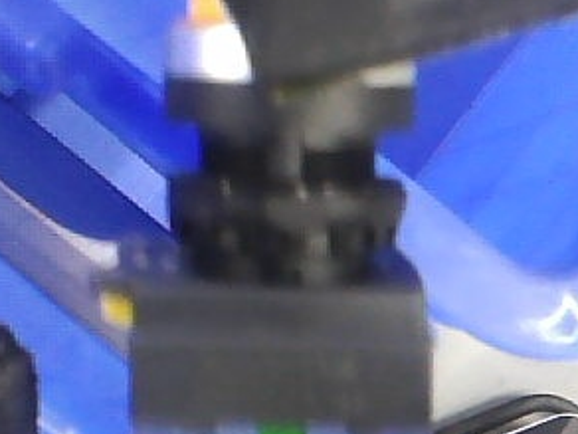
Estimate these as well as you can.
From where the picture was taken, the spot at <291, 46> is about 8.7 cm away.
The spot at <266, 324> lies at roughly 10.2 cm from the camera.
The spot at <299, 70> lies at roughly 8.8 cm from the camera.
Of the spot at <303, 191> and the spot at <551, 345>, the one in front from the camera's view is the spot at <303, 191>.
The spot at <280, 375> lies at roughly 10.3 cm from the camera.
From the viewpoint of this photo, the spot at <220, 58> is 10.0 cm away.
